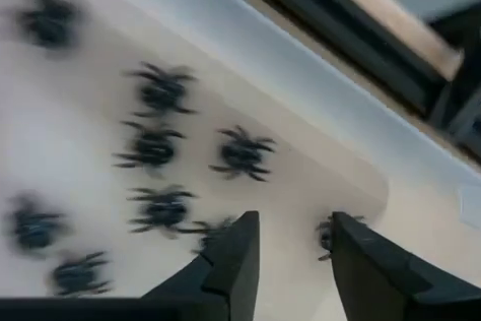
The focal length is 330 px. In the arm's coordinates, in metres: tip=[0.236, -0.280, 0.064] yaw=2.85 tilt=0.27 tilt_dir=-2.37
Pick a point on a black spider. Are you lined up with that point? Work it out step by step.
Black spider: pixel (161, 90)
Where the gripper would land: (271, 193)
Offset right in the image ≈ -0.054 m
Offset up in the image ≈ 0.052 m
Image right, in the arm's axes = (cos(yaw), sin(yaw)) = (cos(2.85), sin(2.85)) = (-0.958, 0.287)
Image up, in the arm's axes = (-sin(yaw), cos(yaw)) = (-0.287, -0.958)
Move = offset right × image right + offset up × image up = -0.054 × (-0.958, 0.287) + 0.052 × (-0.287, -0.958) = (0.037, -0.065) m
Target = tip + move = (0.236, -0.280) + (0.037, -0.065) = (0.273, -0.345) m
Length of the move = √(0.037² + (-0.065)²) = 0.075 m
Lined up (within 0.02 m)? 0.075 ≥ 0.02, so no
